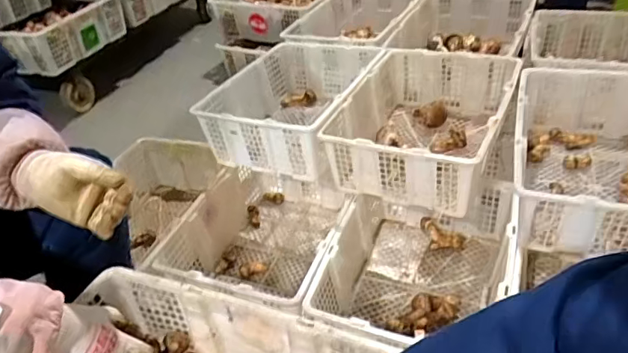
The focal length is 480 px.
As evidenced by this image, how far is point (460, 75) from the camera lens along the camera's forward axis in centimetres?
129.9

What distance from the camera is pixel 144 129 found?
81.42 inches

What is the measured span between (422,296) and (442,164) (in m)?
0.291

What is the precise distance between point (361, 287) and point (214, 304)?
540 millimetres

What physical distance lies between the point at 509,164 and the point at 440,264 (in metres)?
0.351

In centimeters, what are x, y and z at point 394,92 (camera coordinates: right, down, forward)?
(23.3, -24.4, 138.4)

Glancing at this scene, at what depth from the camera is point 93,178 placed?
1.891 feet

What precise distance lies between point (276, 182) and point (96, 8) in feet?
3.145

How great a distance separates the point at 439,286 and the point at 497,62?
0.607 meters

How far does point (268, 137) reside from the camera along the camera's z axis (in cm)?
108.9

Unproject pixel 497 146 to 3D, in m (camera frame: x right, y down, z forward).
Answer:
(0.475, -0.078, 1.233)

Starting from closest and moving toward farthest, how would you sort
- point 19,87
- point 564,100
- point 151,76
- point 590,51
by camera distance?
point 19,87 → point 564,100 → point 590,51 → point 151,76

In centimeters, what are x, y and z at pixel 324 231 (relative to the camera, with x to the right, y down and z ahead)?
(2.9, 14.5, 125.9)

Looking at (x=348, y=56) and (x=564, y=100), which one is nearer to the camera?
(x=564, y=100)

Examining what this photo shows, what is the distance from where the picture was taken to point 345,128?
108.8 centimetres

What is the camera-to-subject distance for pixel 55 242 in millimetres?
689

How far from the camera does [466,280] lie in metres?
1.093

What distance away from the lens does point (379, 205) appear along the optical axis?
4.241 feet

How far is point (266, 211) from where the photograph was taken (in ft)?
4.383

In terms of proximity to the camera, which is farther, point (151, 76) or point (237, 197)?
point (151, 76)

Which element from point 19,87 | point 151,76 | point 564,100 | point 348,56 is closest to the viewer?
point 19,87

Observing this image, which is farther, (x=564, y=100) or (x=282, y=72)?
(x=282, y=72)

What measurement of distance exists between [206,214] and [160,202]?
32.2 cm
